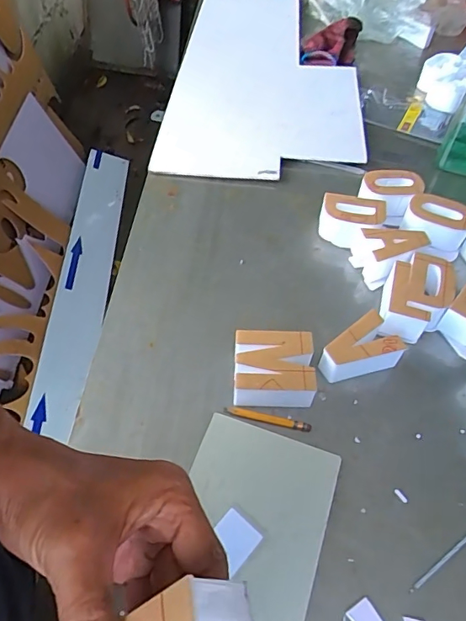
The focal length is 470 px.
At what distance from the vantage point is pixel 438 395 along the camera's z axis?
0.539 meters

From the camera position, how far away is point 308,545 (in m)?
0.428

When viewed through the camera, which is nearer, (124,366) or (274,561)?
(274,561)

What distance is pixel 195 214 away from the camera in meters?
0.688

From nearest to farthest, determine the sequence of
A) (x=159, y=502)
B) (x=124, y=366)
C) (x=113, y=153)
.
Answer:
1. (x=159, y=502)
2. (x=124, y=366)
3. (x=113, y=153)

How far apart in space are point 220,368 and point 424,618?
0.293 metres

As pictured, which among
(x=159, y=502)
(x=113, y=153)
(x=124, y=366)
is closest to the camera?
(x=159, y=502)

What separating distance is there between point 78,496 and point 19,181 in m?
1.489

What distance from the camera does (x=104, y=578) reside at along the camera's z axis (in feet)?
0.661

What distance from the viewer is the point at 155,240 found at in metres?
0.651

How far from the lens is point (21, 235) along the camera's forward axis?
1458mm

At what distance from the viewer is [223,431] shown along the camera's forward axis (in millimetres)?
494

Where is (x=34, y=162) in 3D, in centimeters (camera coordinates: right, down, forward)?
(-65.0, -48.3, 155.0)

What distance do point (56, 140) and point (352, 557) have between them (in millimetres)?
1654

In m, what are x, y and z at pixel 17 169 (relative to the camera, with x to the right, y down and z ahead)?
(-0.680, -0.444, 1.496)

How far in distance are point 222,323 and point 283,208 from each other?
0.226 m

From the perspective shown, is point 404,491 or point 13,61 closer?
point 404,491

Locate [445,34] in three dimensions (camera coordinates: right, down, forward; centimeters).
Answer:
(47.6, -61.8, 106.4)

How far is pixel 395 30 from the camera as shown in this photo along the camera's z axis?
100.8 centimetres

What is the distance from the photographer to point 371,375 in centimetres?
54.1

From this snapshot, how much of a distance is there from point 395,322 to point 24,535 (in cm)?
44.4

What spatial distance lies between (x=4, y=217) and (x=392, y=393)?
1.286m
